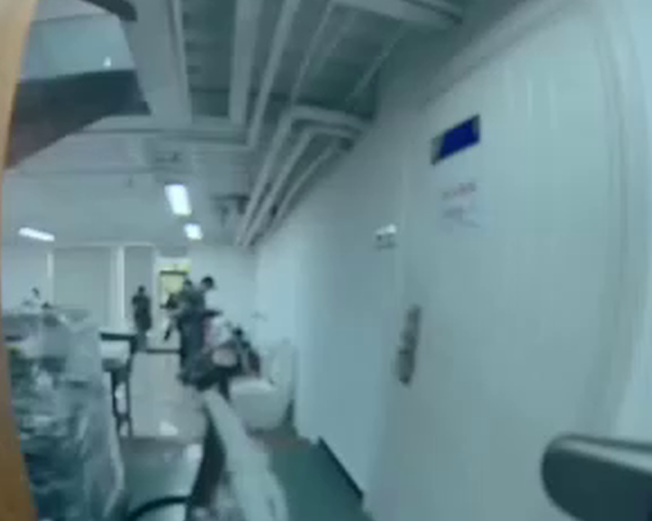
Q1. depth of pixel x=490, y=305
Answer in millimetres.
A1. 1059 millimetres

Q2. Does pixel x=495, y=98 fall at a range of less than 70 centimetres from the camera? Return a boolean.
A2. false

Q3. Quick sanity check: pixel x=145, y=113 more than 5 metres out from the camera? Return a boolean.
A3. false

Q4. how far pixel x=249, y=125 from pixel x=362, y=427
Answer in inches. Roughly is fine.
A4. 86 inches

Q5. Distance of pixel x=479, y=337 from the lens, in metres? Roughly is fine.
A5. 1.08 metres

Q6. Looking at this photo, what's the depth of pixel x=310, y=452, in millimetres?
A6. 2270 millimetres

